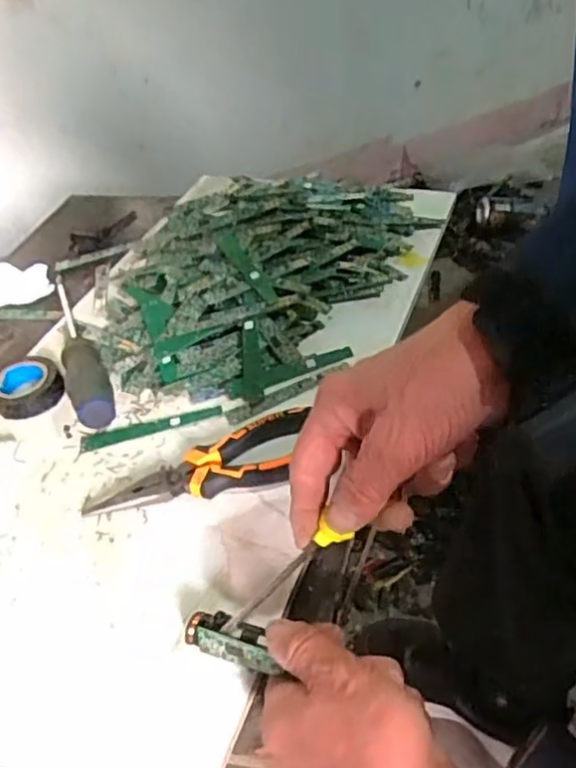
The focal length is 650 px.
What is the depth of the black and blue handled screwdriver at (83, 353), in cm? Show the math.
Edges: (56, 275), (114, 420)
True size across the view ≈ 12.4 cm
Size in pixels = √((114 - 56)² + (420 - 275)²) = 156 px
Depth = focal length · true size / size in pixels = 650 · 12.4 / 156 = 51.7 cm
